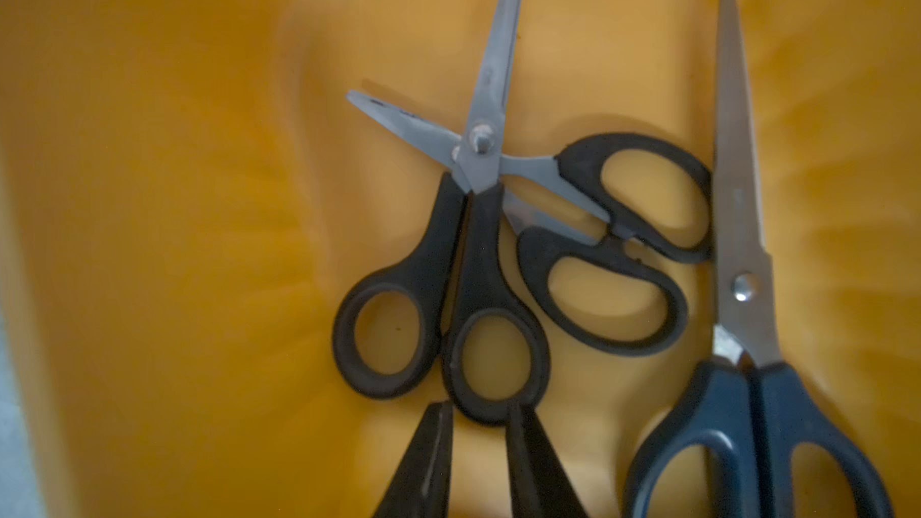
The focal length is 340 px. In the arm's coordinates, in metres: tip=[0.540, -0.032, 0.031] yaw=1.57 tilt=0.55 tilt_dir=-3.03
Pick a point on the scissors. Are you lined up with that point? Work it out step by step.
Scissors: at (750, 414)
Spot straight below the gripper: (479, 403)
Gap right in the picture ≈ 0.076 m
Gap up in the picture ≈ 0.001 m
Picture right, in the arm's axes = (cos(yaw), sin(yaw)) = (cos(1.57), sin(1.57)) = (0.001, 1.000)
Picture up, in the arm's axes = (-sin(yaw), cos(yaw)) = (-1.000, 0.001)
Move = gap right × picture right + gap up × picture up = 0.076 × (0.001, 1.000) + 0.001 × (-1.000, 0.001) = (-0.001, 0.076) m
Target = tip + move = (0.540, -0.032) + (-0.001, 0.076) = (0.539, 0.044) m
Length of the move = √((-0.001)² + 0.076²) = 0.076 m
Lined up (within 0.02 m)? 0.076 ≥ 0.02, so no
